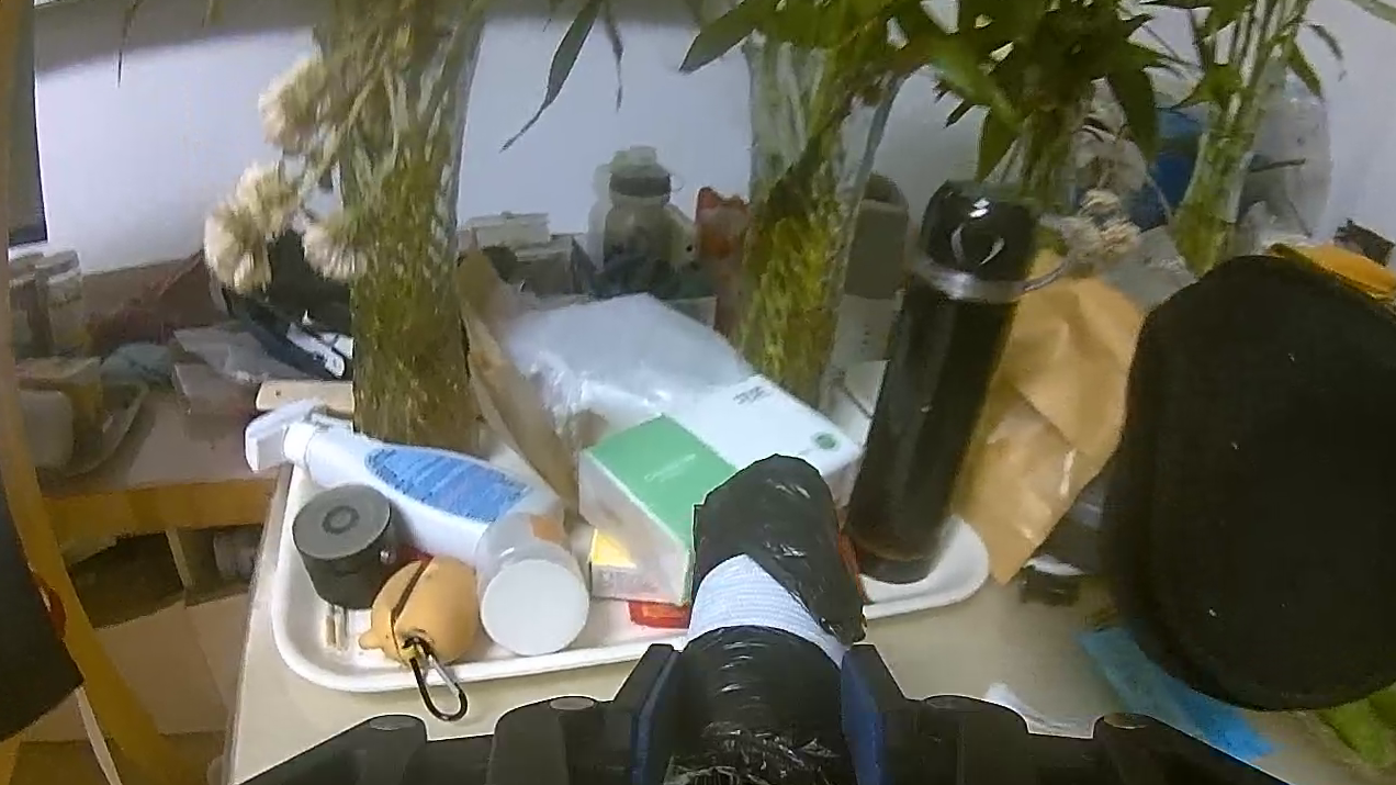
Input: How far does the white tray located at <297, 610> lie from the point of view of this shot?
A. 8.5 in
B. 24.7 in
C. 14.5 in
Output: C. 14.5 in
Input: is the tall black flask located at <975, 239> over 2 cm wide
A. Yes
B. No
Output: A. Yes
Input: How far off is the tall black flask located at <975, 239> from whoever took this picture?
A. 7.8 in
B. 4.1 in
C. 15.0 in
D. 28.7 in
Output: C. 15.0 in
